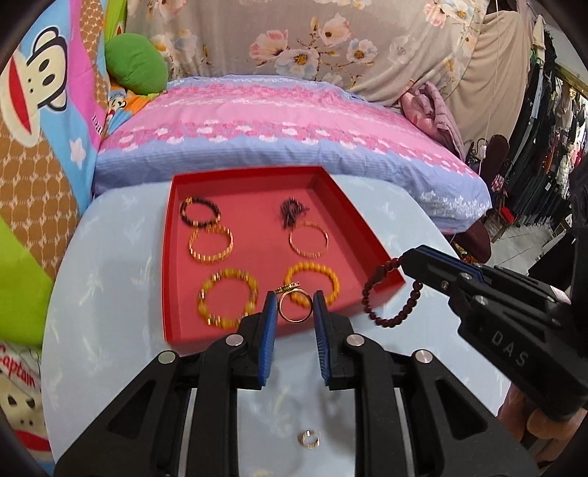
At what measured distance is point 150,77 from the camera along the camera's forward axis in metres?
0.543

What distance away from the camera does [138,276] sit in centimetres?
22.6

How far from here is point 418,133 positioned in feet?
2.821

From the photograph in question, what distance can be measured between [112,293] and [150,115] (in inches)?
21.29

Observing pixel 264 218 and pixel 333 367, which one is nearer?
pixel 333 367

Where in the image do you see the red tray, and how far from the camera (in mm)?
(167,264), 206 mm

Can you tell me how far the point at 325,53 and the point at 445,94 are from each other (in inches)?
29.31

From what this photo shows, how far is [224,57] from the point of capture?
78.9cm

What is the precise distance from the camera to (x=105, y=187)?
346 mm

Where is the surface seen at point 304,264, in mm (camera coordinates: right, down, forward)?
(13, 32, 277)

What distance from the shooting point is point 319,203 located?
1.229 ft

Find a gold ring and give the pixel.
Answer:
[294, 310]

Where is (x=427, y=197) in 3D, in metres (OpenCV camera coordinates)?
(0.376, -0.116, 0.551)

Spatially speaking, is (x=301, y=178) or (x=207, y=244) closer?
(x=207, y=244)

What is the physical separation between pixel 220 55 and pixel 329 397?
1249 millimetres

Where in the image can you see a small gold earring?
(309,439)

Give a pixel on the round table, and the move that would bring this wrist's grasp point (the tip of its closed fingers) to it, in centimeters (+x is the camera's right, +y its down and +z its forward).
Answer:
(107,308), offset (-21.7, 4.7, 5.6)

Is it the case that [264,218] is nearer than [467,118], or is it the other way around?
[264,218]

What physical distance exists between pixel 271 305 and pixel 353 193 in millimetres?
351

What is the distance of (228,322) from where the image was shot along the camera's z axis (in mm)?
212

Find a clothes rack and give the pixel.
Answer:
(551, 147)

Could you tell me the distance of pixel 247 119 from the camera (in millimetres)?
513
